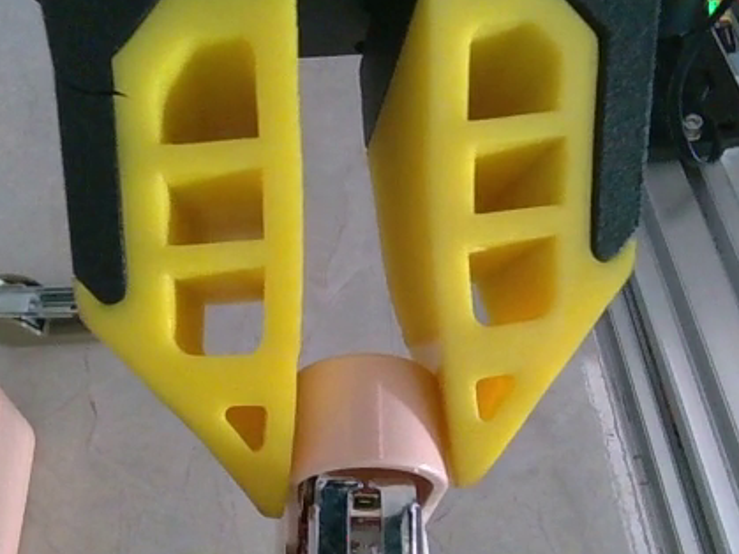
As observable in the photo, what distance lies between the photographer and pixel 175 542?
0.28 meters

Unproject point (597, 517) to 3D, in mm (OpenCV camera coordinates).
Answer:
(91, 96, 272)

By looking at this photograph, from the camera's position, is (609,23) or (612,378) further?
(612,378)

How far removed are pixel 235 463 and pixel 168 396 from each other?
1.2 cm

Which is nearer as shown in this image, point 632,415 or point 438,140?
point 438,140

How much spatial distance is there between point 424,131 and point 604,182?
22mm

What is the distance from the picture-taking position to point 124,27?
0.07 metres

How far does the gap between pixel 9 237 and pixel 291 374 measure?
354 millimetres

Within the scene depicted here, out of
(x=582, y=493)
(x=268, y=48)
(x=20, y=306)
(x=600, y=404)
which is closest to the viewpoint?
(x=268, y=48)

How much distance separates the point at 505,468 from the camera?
286 mm

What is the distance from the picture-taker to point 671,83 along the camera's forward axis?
0.36m

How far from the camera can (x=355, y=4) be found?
0.12 m

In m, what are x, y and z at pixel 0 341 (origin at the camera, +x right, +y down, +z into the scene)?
(-0.182, 0.032, 0.332)

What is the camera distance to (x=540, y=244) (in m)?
0.09

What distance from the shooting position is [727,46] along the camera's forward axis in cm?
41.6

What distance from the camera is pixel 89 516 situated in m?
0.29

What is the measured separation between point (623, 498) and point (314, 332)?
153 millimetres
